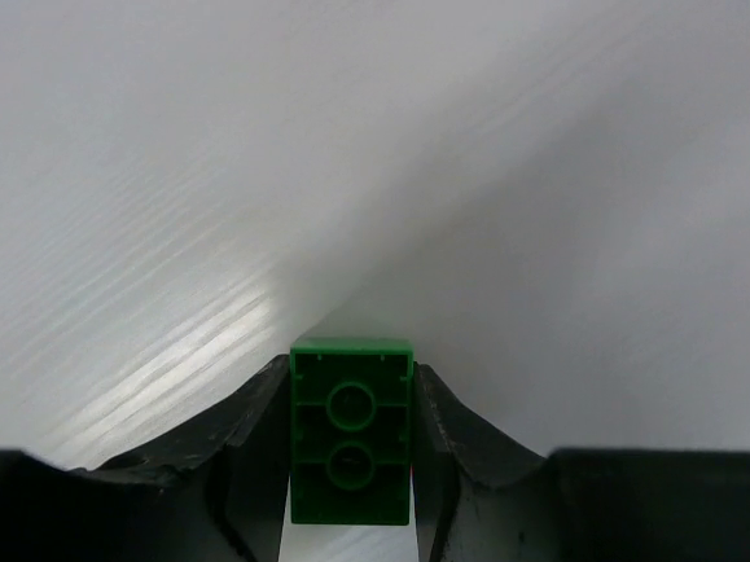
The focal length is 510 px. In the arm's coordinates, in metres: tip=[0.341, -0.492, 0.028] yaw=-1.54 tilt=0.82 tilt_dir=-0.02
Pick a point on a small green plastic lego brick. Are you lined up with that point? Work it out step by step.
Small green plastic lego brick: at (351, 434)
Spot straight below the gripper: (352, 372)
Error right in the picture: about 0.000 m
Error up in the picture: about -0.013 m
Picture right, in the arm's axes = (cos(yaw), sin(yaw)) = (cos(-1.54), sin(-1.54)) = (0.031, -1.000)
Picture up, in the arm's axes = (-sin(yaw), cos(yaw)) = (1.000, 0.031)
Move = error right * picture right + error up * picture up = 0.000 * (0.031, -1.000) + (-0.013) * (1.000, 0.031) = (-0.013, 0.000) m
Goal = tip + move = (0.341, -0.492) + (-0.013, 0.000) = (0.328, -0.492) m
Length of the move = sqrt((-0.013)^2 + 0.000^2) = 0.013 m
Lined up (within 0.02 m)? 0.013 < 0.02, so yes
